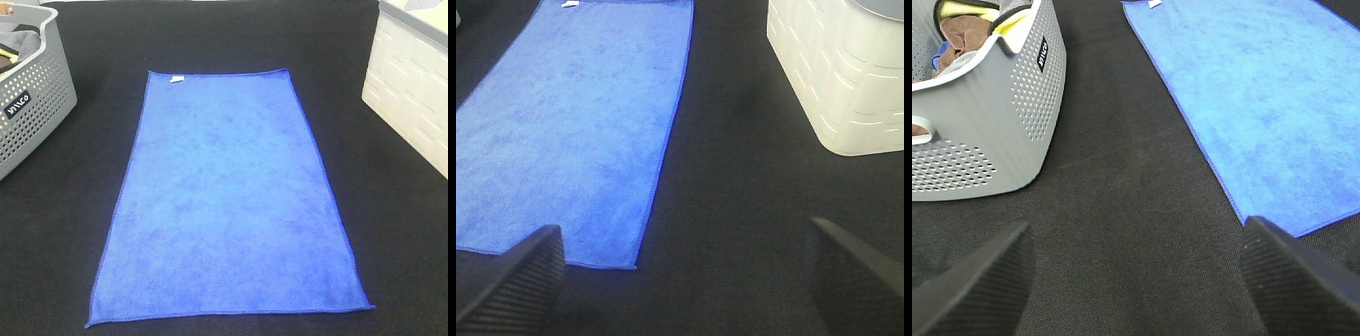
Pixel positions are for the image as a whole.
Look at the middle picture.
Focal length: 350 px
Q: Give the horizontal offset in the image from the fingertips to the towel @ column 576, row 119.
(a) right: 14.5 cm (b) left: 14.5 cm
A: b
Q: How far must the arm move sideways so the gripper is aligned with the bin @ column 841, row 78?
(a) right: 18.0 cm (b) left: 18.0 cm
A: a
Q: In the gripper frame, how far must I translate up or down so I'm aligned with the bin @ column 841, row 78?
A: up: 1.5 cm
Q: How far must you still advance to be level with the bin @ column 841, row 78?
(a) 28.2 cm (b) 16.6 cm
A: a
